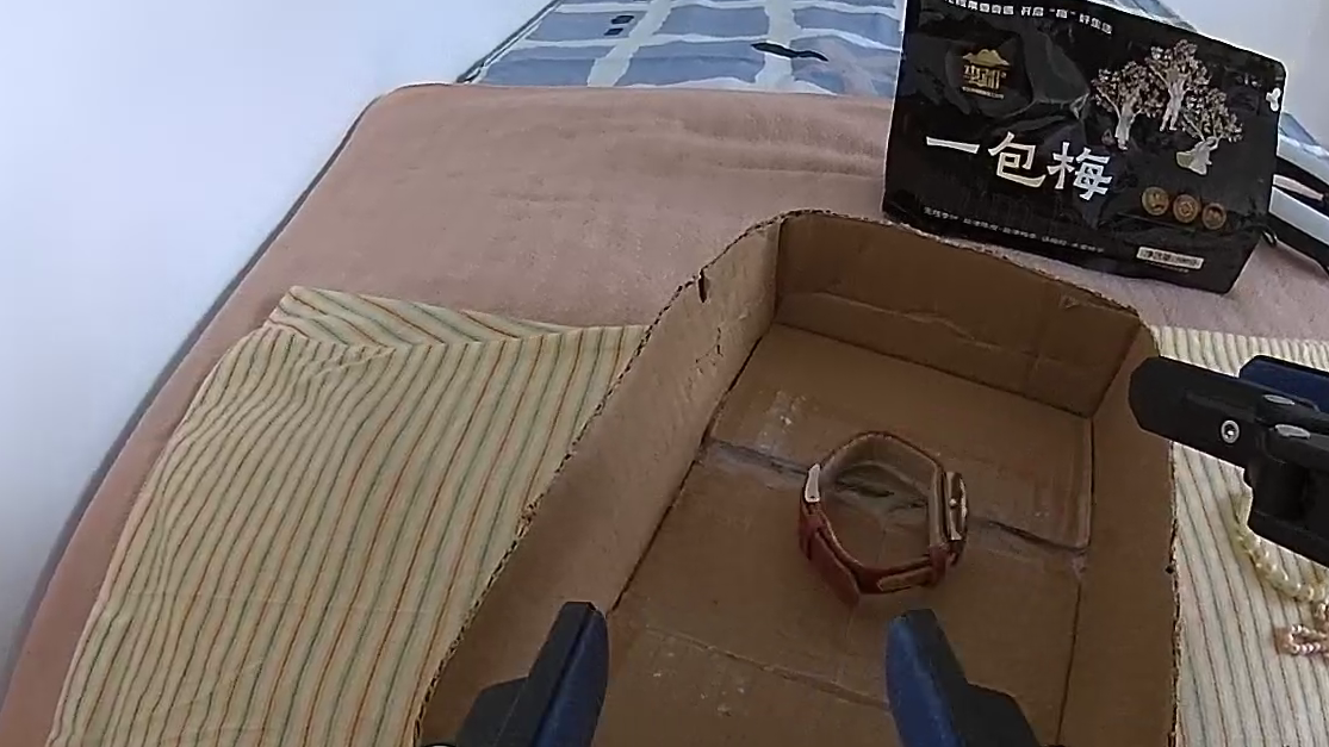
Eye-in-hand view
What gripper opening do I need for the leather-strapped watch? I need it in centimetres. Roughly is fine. Around 6 cm across.
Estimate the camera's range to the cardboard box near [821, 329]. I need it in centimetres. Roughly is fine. Looks like 33 cm.
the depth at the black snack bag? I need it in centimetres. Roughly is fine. 36 cm or so.
